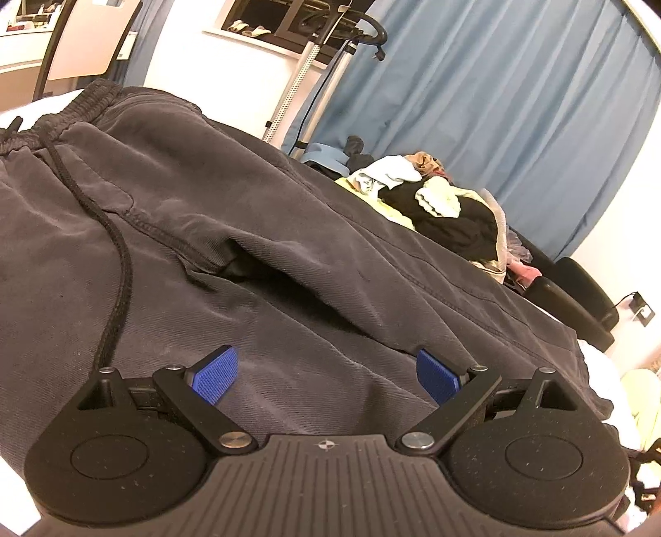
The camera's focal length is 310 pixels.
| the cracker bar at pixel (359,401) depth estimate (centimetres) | Not in this picture |
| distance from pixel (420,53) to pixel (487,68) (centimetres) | 34 |
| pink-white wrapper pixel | No pink-white wrapper in view |
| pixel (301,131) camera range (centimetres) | 107 |
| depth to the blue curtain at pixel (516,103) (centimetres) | 114 |
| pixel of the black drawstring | (125,266) |
